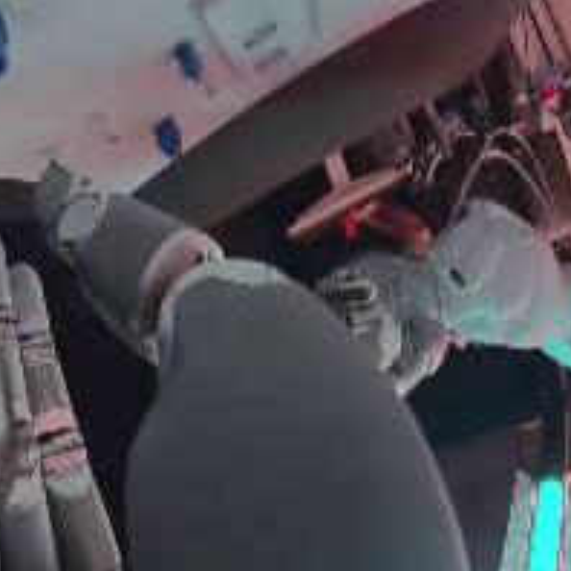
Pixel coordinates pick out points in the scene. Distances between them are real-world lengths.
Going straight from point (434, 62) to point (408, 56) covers 8.0 centimetres.
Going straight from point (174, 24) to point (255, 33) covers 5.8 centimetres.
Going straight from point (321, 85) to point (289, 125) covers 7.9 centimetres.
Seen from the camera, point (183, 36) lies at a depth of 21.5 centimetres.
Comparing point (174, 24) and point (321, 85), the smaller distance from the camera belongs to point (174, 24).
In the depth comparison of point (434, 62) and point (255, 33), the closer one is point (255, 33).
